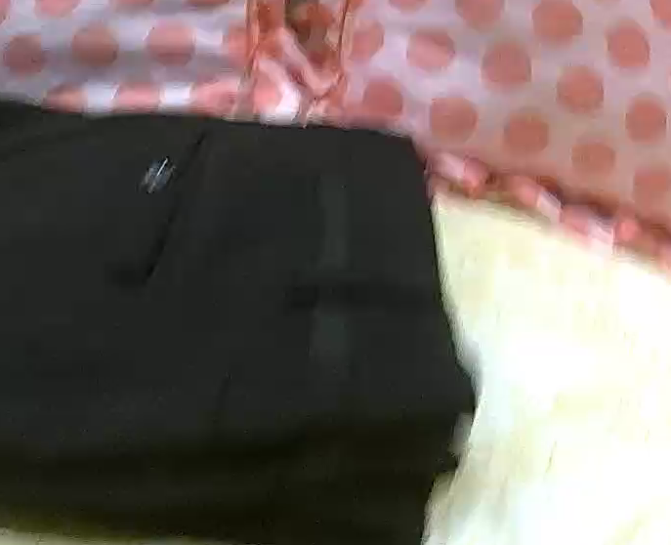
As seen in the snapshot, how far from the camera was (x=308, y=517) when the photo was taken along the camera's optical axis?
0.141m

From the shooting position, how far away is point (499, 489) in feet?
0.582

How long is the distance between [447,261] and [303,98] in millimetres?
135

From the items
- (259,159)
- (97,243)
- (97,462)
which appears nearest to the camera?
(97,462)

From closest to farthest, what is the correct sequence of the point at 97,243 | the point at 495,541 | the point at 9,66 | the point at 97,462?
1. the point at 97,462
2. the point at 495,541
3. the point at 97,243
4. the point at 9,66

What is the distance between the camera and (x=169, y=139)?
26.3cm

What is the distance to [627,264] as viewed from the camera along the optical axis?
0.324 m

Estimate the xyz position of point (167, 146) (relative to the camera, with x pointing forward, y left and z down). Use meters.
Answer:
(0.255, 0.071, -0.057)

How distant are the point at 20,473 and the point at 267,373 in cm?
6.7

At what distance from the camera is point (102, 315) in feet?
0.543

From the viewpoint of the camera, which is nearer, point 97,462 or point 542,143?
point 97,462

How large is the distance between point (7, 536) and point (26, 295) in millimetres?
76

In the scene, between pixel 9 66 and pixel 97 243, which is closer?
pixel 97 243

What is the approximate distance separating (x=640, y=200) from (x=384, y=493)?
284mm

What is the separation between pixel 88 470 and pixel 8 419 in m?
0.024

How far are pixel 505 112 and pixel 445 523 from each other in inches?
9.44

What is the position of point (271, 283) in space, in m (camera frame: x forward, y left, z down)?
(0.187, 0.020, 0.004)

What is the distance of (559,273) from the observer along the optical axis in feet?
0.964

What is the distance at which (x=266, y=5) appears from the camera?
35.3 cm

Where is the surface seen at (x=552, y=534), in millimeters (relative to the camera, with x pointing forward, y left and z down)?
(167, -72, 75)

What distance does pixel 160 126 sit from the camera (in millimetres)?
276

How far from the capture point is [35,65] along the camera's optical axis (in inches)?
12.28

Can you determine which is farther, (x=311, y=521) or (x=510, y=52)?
(x=510, y=52)
